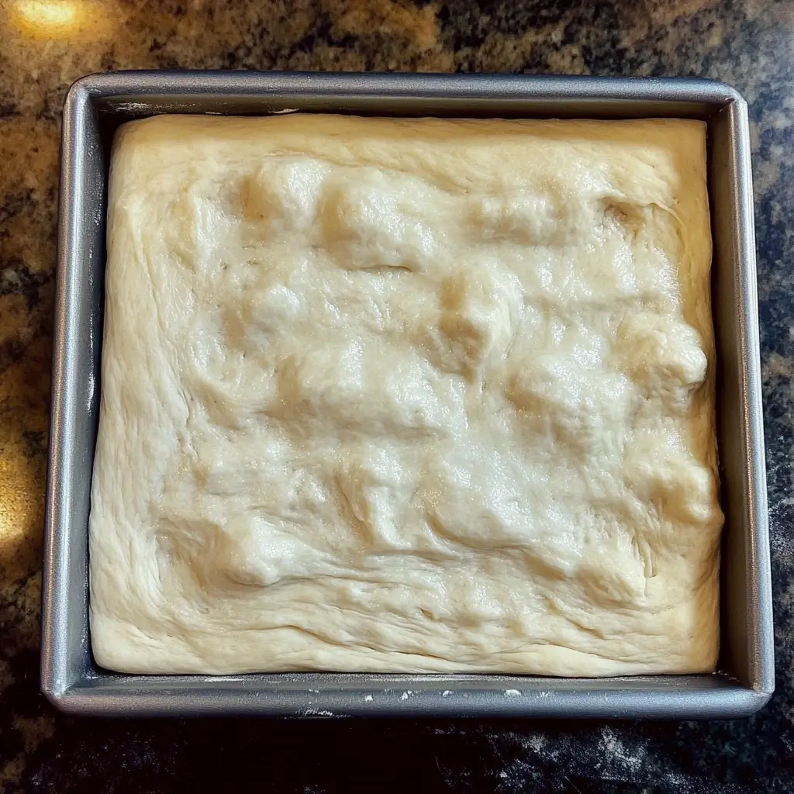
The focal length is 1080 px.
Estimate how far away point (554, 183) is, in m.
0.382
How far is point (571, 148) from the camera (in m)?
0.385
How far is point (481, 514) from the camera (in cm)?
37.8
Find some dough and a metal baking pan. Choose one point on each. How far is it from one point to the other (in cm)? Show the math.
Dough: pixel (404, 400), depth ≈ 37.7 cm
Metal baking pan: pixel (353, 688), depth ≈ 37.3 cm
Difference across the image ≈ 10.1 cm
Depth difference = 37.7 - 37.3 = 0.4 cm
Straight-line distance = √(difference across the image² + depth difference²) = √(10.1² + 0.4²) = 10.1 cm
